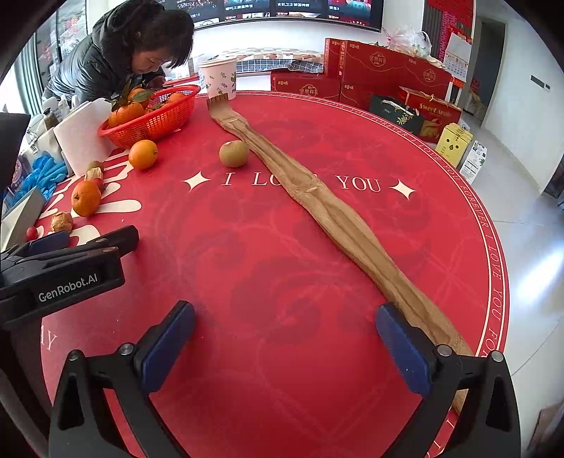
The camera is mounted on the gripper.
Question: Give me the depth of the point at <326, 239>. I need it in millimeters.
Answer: Estimated at 143 millimeters.

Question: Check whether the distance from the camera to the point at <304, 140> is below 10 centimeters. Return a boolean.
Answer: False

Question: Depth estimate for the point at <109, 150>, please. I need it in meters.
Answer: It's 0.241 meters away.

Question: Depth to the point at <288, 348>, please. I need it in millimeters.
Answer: Estimated at 102 millimeters.

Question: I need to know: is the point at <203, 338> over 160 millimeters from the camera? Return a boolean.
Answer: False

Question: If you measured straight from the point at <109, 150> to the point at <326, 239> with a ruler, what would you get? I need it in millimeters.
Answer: About 351 millimeters, straight-line.

